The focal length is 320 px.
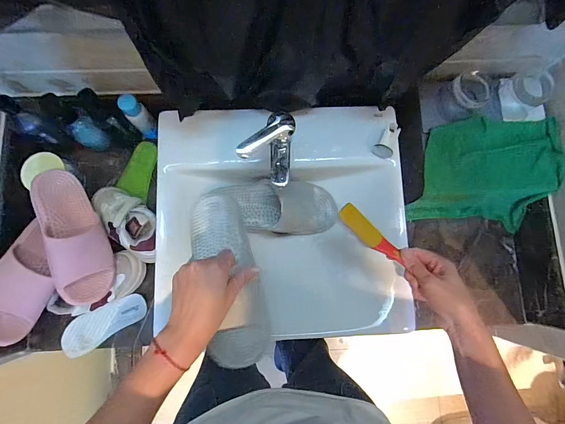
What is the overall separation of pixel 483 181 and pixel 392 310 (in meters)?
0.327

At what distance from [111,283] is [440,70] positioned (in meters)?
0.710

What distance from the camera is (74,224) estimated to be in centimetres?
56.8

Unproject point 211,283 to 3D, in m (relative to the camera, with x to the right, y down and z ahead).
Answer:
(-0.083, 0.084, 0.374)

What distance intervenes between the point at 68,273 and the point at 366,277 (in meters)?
0.527

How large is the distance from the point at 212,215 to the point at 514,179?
22.85 inches

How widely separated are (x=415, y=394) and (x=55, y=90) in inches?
59.01

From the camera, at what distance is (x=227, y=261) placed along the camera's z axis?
1.300 ft

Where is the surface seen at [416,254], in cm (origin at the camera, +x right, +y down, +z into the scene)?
(19.3, 6.1, 45.8)

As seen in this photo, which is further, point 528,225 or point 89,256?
point 528,225

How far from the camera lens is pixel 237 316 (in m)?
0.439

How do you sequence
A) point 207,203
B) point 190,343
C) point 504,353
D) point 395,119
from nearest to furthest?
point 190,343 < point 207,203 < point 395,119 < point 504,353

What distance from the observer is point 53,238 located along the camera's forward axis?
54.7 cm

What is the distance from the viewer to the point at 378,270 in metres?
0.571

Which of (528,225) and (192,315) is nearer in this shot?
(192,315)

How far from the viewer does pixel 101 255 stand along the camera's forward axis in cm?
59.4

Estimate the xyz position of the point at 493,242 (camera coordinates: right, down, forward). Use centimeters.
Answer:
(46.7, 6.7, 70.4)

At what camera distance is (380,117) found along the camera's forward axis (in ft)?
1.959

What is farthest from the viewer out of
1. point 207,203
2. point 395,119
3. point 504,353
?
point 504,353

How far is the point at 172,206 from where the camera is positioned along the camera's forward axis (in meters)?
0.574

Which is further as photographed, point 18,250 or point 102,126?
point 102,126

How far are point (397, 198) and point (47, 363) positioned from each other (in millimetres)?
723

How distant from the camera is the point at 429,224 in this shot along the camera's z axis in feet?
2.302
